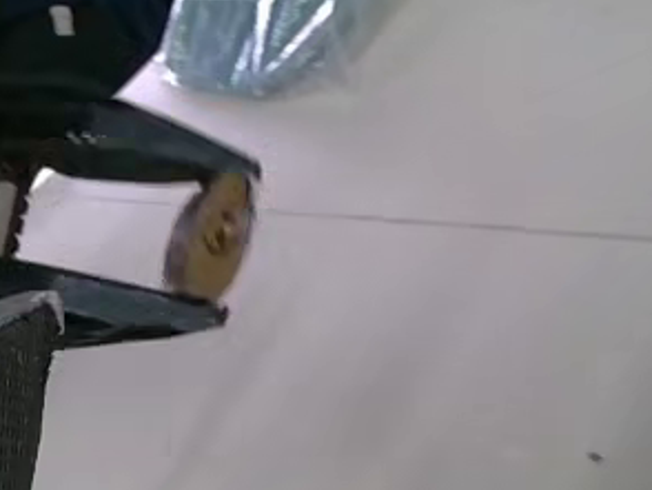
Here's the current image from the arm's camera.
> the camera and point (398, 267) less than 20 cm apart?
A: Yes
B: No
B
> how far is it point (7, 404) to point (513, 247)
A: 27.5 cm
B: 60.4 cm
C: 5.7 cm
D: 12.5 cm
A
> In this picture, how far from the camera is point (513, 247)?
A: 19.9 cm
B: 11.9 cm
C: 56.5 cm
D: 33.6 cm
D
> does point (178, 468) sit closer to the lens than point (96, 318) does
A: Yes
B: No
B
> Quick sanity check: point (38, 282) more than 27 cm out from the camera?
A: No
B: Yes
A
